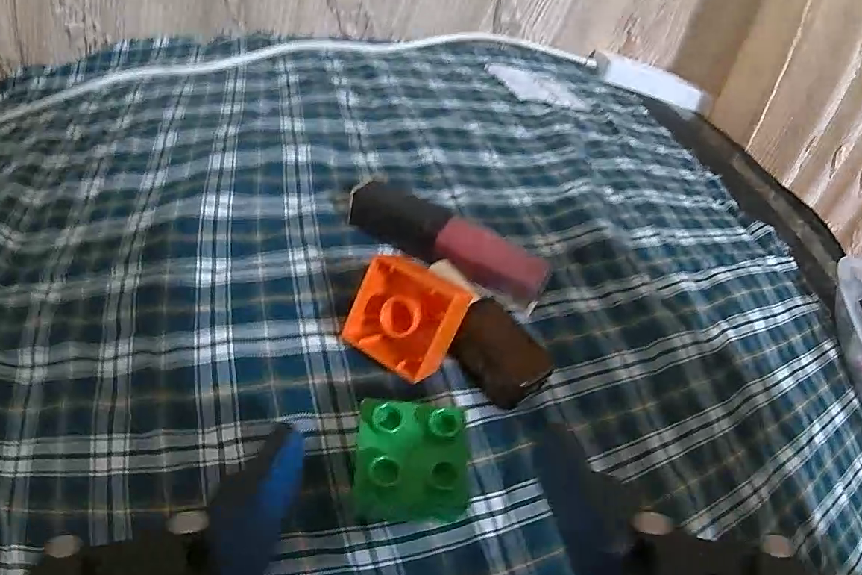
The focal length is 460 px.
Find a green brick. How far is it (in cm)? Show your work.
Position in the image: (411, 461)
Endpoints: (353, 460), (469, 462)
Apparent span = √((469 − 353)² + (462 − 460)²) = 116 px
Physical span ≈ 3.1 cm
Distance from the camera = focal length × physical span / apparent span = 460 × 3.1 / 116 = 12.3 cm
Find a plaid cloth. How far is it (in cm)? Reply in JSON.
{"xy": [127, 277], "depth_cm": 16.0}
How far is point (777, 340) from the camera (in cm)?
20.8
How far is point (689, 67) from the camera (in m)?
0.47
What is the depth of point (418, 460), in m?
0.12
